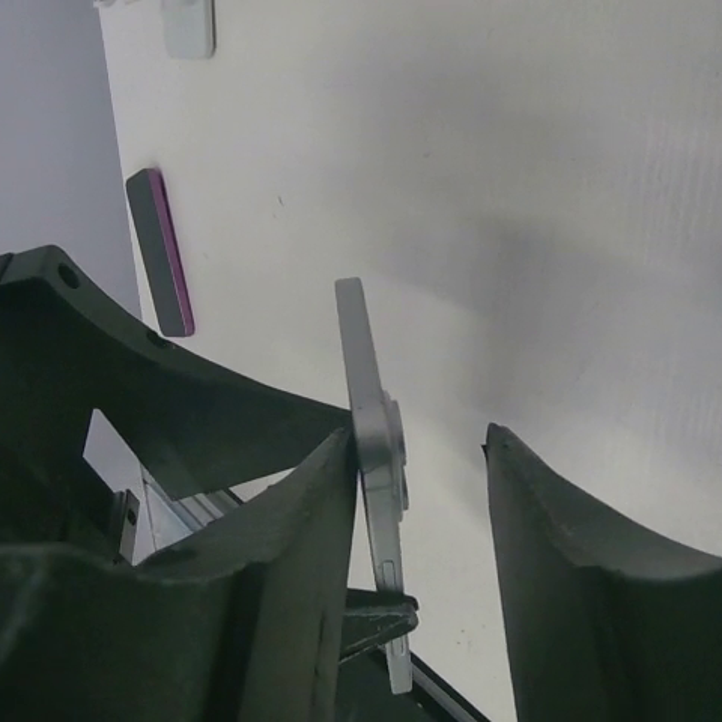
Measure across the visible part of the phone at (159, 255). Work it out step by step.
Actual size: about 14.4 cm
Endpoints: (141, 171), (177, 335)
Size in pixels = sqrt((177 - 141)^2 + (335 - 171)^2) = 168 px
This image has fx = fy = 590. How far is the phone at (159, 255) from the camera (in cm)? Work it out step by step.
Depth = focal length * actual size / size in pixels = 590 * 14.4 / 168 = 50.6 cm
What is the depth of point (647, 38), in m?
0.190
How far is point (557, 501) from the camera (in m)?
0.094
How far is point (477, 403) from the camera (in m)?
0.285
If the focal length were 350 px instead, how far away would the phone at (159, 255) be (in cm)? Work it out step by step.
Depth = focal length * actual size / size in pixels = 350 * 14.4 / 168 = 30.0 cm
